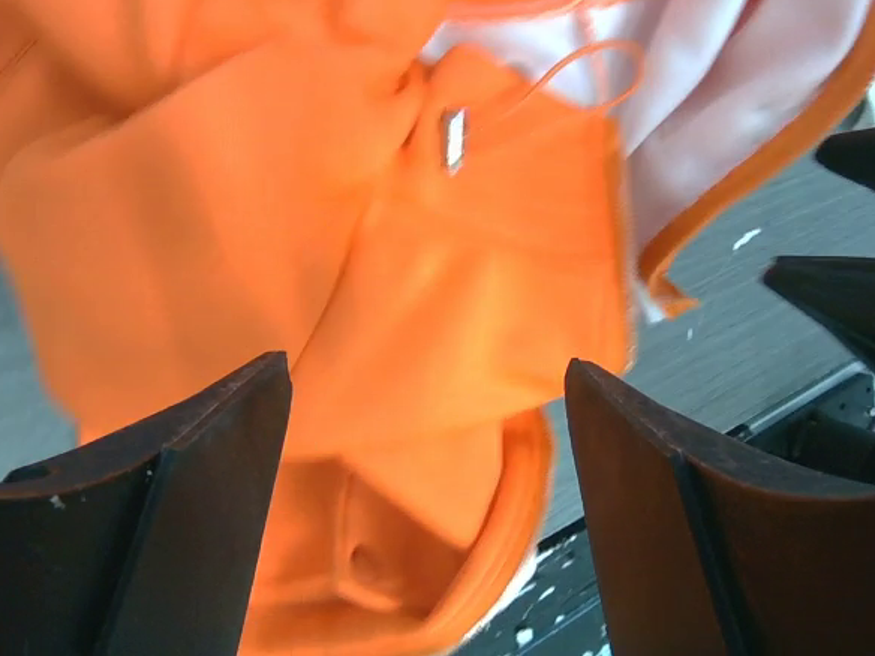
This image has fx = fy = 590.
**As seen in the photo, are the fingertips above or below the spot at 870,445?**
above

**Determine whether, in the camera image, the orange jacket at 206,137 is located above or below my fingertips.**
above

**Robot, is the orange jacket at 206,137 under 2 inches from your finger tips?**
nope

